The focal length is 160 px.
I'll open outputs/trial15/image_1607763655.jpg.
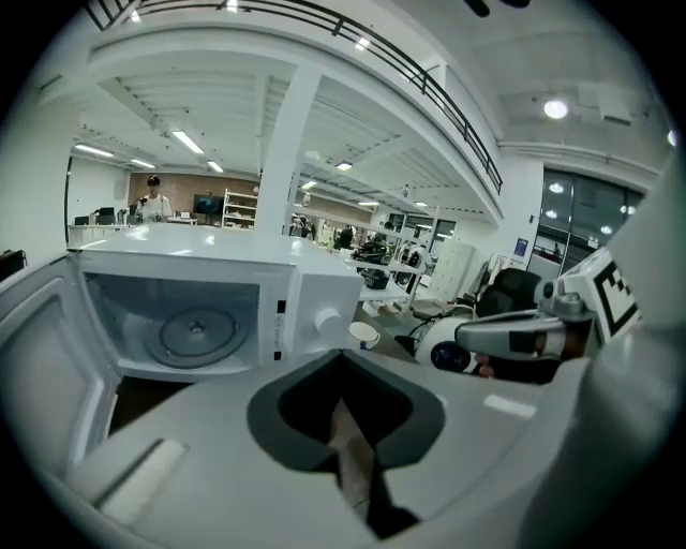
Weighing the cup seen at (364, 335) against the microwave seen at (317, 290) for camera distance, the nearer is the microwave.
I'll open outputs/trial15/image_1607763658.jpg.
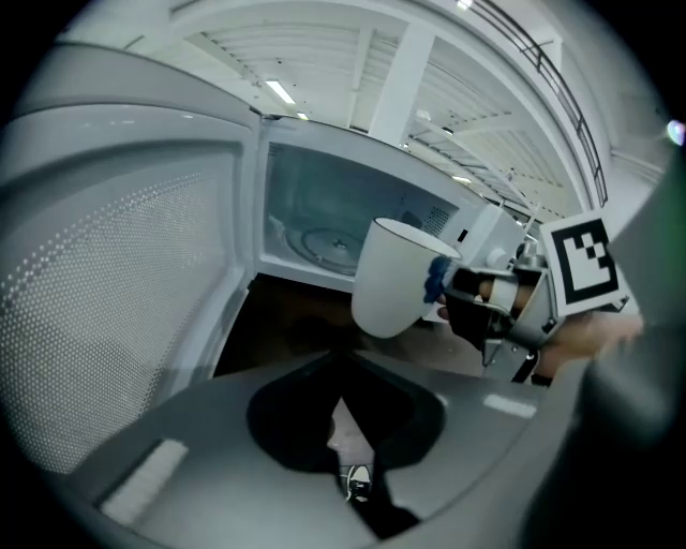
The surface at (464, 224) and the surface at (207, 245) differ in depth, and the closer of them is the surface at (207, 245).
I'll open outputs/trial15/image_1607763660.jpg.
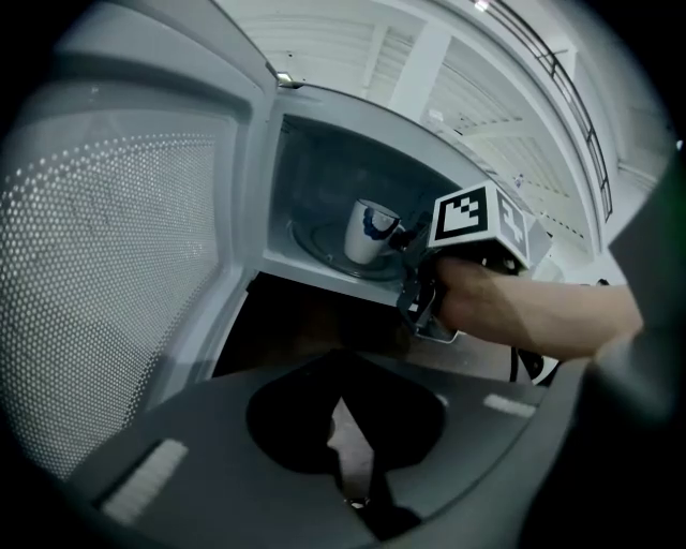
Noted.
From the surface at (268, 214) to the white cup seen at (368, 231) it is 0.13 metres.
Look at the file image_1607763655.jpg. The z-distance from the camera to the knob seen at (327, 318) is 0.21 metres.
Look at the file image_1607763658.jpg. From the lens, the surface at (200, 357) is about 0.11 metres away.
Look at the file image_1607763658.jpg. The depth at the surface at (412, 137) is 1.31 metres.
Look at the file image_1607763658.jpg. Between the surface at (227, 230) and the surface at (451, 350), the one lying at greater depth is the surface at (451, 350).
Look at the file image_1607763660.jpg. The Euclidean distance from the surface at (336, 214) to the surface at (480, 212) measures 0.35 metres.
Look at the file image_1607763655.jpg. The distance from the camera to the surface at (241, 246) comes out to 0.22 metres.
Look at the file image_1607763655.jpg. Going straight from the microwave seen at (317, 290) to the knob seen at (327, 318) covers 0.04 metres.
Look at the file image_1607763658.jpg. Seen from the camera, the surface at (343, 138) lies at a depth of 0.15 metres.
